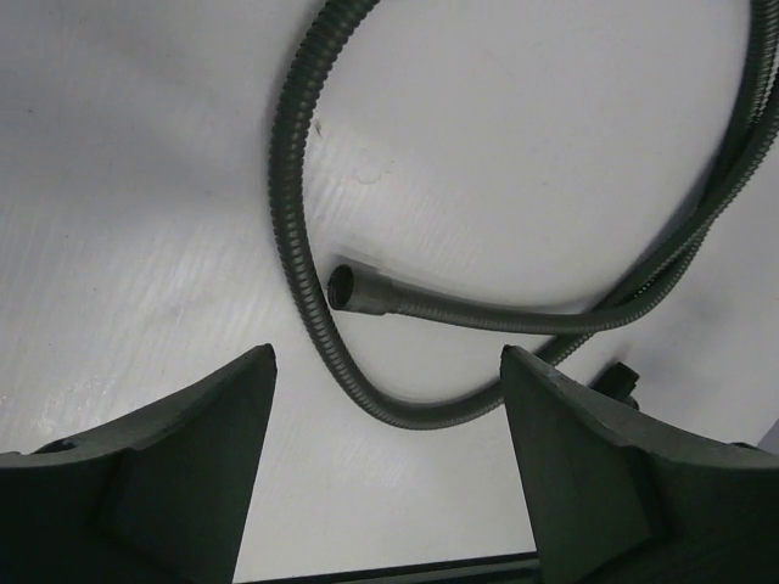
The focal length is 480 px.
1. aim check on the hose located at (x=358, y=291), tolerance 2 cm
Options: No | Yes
No
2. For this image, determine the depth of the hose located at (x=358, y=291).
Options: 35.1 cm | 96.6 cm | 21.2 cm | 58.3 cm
21.2 cm
